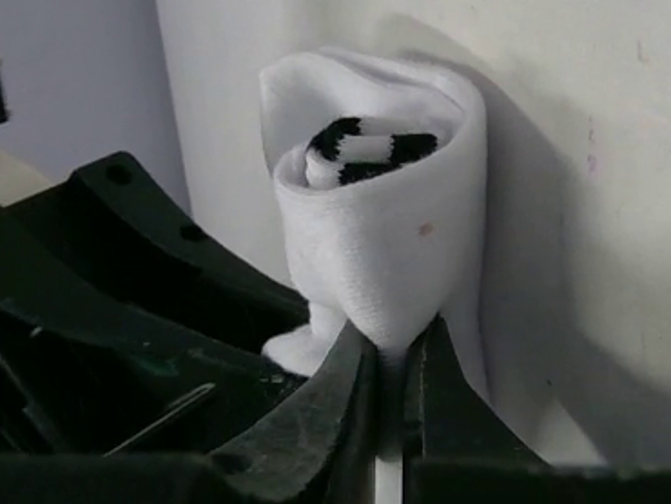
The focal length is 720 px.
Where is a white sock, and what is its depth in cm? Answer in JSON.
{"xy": [385, 249], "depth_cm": 12.6}
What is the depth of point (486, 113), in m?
0.140
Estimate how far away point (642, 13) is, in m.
0.096
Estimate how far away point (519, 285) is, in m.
0.144
